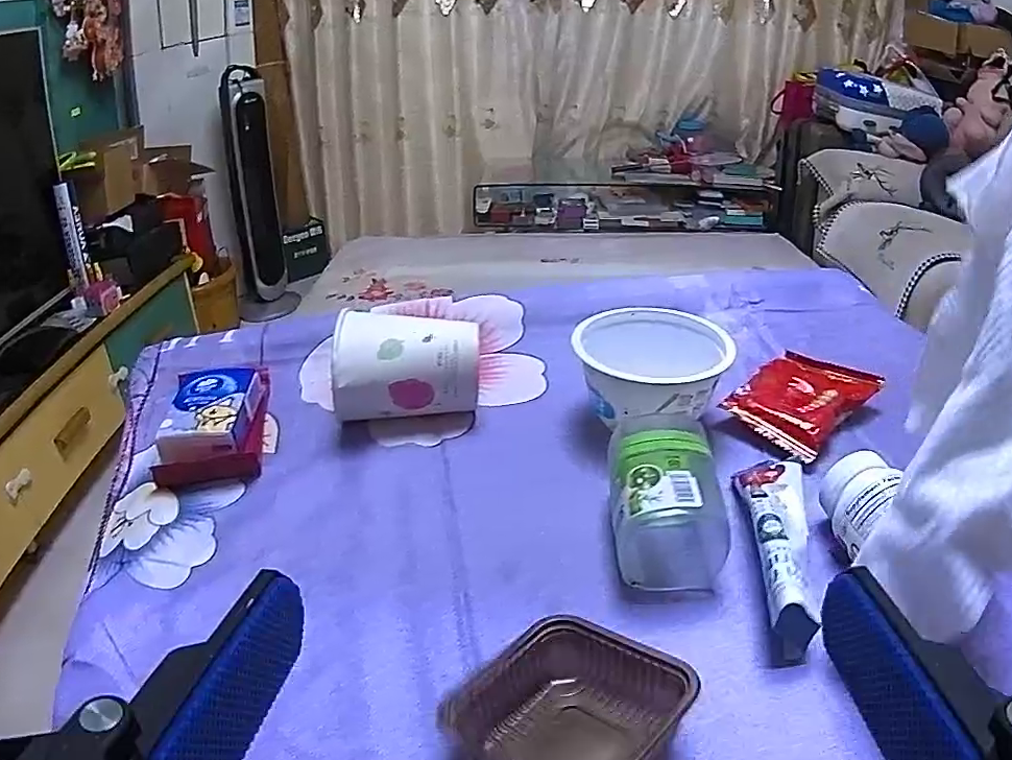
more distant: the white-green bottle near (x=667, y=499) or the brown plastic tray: The white-green bottle.
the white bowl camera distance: 0.40 metres.
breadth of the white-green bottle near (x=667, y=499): 0.05 metres.
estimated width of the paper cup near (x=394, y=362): 0.09 metres.
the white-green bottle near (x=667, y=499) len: 0.08 metres.
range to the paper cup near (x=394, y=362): 0.36 metres.
